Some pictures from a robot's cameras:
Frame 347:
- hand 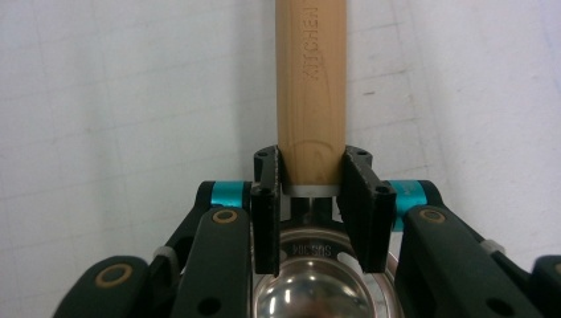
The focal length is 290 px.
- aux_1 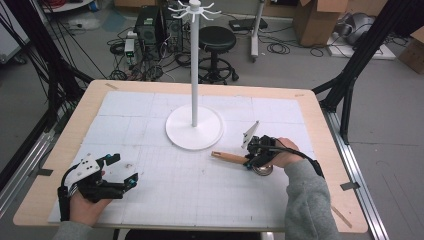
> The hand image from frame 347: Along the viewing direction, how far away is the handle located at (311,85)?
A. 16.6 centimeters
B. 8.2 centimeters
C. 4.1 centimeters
B. 8.2 centimeters
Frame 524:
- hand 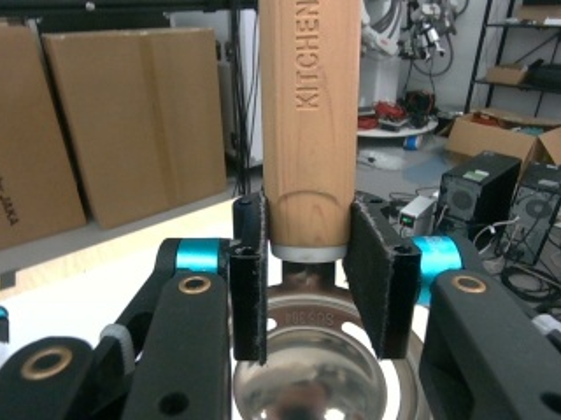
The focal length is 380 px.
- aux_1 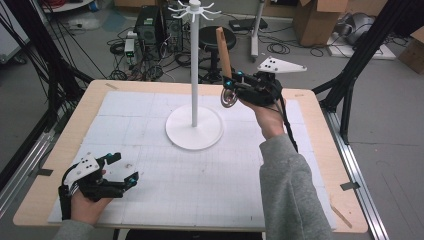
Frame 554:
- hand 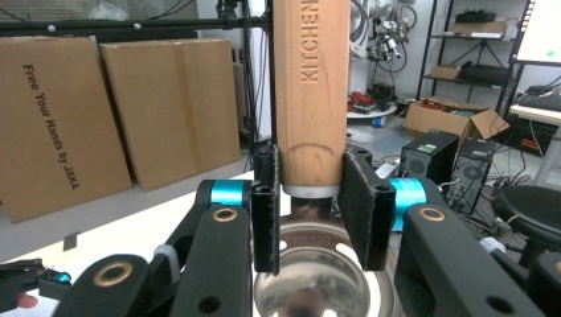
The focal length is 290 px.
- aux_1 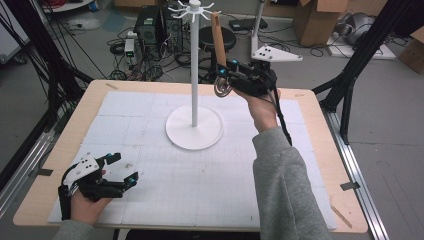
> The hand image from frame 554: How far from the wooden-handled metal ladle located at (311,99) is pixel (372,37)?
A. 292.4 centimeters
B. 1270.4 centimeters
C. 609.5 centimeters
A. 292.4 centimeters
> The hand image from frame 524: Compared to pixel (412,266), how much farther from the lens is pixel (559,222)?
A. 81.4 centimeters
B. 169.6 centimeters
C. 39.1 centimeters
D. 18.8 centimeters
B. 169.6 centimeters
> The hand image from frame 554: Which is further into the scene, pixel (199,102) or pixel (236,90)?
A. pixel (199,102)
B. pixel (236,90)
B. pixel (236,90)
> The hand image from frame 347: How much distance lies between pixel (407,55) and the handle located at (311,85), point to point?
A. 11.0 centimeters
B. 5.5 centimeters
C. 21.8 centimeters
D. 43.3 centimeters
B. 5.5 centimeters
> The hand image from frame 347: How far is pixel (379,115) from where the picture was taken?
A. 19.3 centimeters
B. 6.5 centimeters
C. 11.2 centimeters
C. 11.2 centimeters
